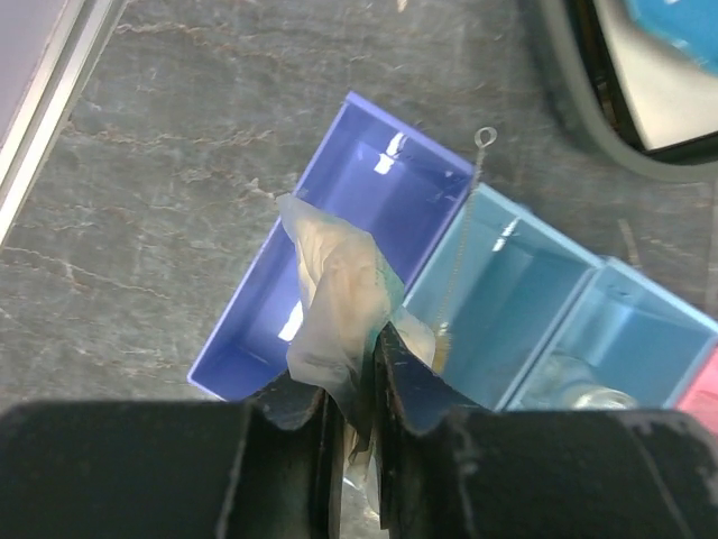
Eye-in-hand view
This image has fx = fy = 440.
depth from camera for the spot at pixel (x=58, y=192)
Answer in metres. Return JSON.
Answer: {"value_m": 0.287}
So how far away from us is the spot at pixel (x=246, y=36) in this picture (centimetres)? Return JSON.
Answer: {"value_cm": 27.8}
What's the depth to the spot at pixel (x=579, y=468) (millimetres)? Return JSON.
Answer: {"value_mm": 31}
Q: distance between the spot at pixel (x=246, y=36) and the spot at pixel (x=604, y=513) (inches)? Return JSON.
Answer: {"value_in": 12.3}
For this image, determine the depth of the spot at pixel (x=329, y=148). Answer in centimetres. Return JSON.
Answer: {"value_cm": 22.9}
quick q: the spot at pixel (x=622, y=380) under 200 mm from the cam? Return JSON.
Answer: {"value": false}
